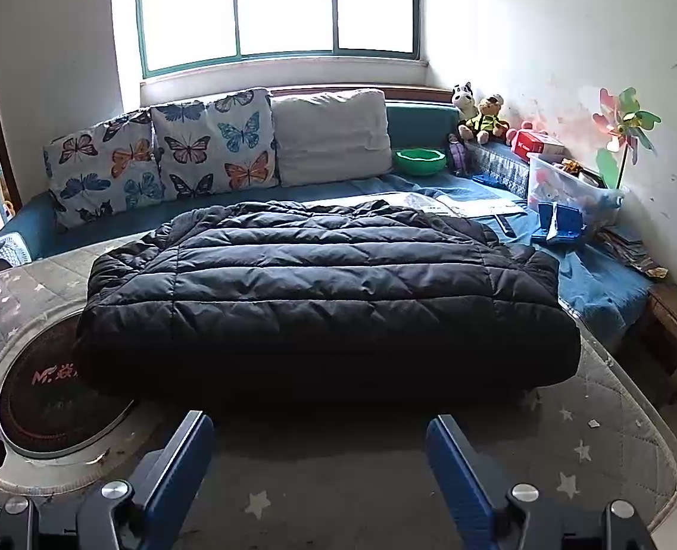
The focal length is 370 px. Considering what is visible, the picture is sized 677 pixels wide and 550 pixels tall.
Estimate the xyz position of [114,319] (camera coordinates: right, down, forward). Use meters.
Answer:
(-0.166, 0.030, 0.233)

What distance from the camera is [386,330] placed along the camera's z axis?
0.801 feet

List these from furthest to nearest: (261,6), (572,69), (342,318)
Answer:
(261,6), (572,69), (342,318)

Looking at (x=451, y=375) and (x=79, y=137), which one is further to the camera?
(x=79, y=137)

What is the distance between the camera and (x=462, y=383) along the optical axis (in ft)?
0.825

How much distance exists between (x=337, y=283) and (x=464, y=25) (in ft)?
8.029

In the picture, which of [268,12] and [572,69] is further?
[268,12]

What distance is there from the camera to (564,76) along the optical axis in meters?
1.292

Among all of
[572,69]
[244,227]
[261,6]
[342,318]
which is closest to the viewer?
[342,318]

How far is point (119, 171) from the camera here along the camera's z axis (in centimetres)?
148.0

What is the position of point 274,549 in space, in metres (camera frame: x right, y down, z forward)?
(-0.038, 0.168, 0.176)

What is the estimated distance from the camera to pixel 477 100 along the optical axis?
1.956m

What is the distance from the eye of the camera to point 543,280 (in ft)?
0.935

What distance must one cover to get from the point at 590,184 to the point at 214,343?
1.435 m

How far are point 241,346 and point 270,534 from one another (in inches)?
5.04

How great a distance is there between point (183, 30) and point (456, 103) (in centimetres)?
185.9

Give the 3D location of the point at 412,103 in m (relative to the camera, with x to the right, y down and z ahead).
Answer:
(0.437, -1.011, 1.949)

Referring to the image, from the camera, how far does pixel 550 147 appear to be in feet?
4.663

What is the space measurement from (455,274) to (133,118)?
5.690 feet

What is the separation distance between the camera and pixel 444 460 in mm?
97

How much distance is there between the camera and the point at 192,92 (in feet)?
6.654

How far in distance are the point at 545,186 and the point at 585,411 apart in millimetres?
1350

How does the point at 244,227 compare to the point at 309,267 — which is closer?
the point at 309,267
